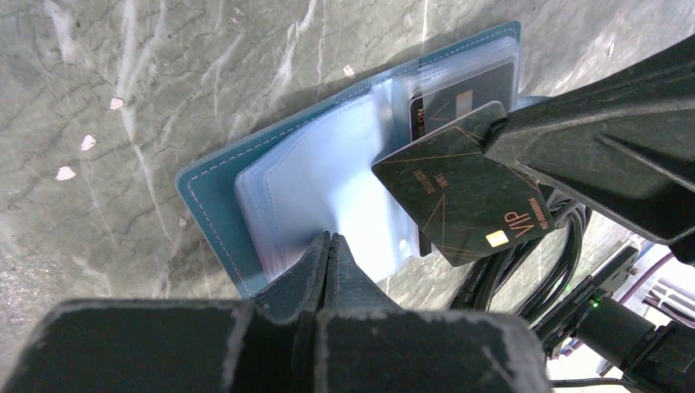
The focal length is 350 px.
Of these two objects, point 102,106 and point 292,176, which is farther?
point 292,176

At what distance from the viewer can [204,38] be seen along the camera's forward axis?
0.329ft

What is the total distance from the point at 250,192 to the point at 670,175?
5.68 inches

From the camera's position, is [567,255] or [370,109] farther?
[567,255]

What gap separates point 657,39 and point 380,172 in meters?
0.241

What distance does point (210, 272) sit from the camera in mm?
136

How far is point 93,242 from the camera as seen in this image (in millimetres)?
109

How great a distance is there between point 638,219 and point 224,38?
16.1cm

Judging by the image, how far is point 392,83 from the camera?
5.20 inches

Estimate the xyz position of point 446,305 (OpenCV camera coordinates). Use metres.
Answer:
(0.070, 0.076, 0.249)

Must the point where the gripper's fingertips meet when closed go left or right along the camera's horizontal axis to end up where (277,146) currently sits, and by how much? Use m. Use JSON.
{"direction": "left", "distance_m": 0.018}

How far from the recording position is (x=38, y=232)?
0.328ft

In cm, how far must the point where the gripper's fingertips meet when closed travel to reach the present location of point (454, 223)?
5.8

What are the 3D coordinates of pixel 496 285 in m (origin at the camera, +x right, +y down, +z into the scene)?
(0.097, 0.056, 0.228)

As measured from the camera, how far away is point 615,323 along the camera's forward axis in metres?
0.383

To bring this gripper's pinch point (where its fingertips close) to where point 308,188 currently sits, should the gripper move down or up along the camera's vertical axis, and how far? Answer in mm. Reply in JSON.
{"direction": "up", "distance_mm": 21}

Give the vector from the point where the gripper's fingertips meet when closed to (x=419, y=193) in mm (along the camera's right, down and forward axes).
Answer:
(37, -20, 4)

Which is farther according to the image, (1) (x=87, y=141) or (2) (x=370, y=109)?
(2) (x=370, y=109)

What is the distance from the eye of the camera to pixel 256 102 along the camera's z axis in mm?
116

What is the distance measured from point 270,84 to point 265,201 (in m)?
0.040

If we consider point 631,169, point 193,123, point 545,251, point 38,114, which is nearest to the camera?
point 38,114

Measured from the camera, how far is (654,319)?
2.278ft

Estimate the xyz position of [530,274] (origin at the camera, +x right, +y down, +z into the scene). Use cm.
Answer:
(16.1, 6.6, 30.7)

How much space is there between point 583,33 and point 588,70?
0.094 feet

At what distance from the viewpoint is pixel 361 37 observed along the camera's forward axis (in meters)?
0.125

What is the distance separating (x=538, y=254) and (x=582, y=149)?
0.656 feet

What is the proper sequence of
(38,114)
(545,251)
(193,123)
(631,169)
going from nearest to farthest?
(38,114) → (193,123) → (631,169) → (545,251)
